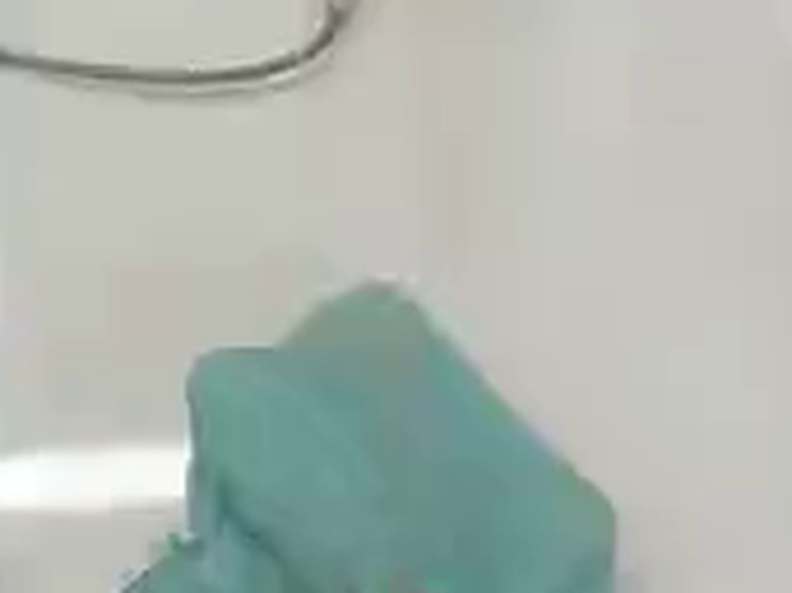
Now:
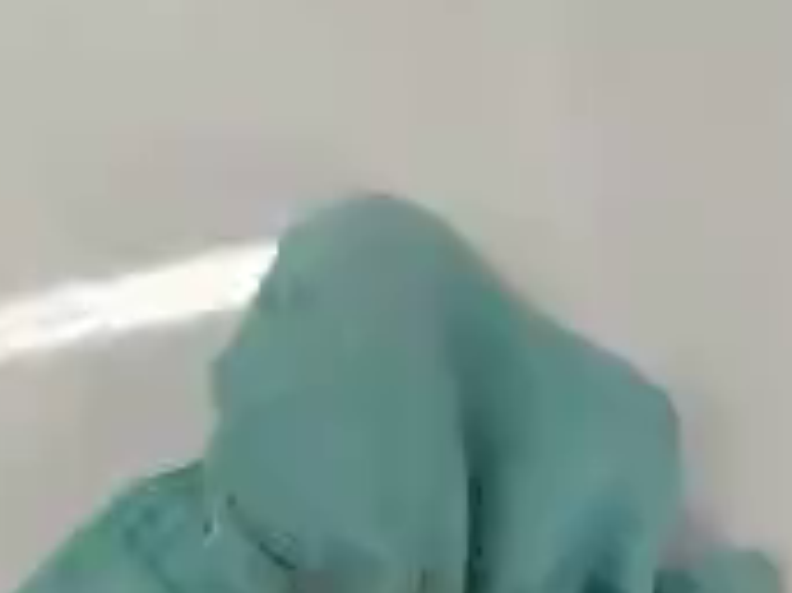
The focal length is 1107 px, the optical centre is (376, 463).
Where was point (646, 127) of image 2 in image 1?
out of view
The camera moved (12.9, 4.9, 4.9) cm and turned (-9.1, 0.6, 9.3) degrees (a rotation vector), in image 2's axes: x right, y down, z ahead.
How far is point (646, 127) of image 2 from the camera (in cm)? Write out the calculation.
Same point in image 1: out of view, so can't triangulate
Estimated depth ≈ 26.4 cm
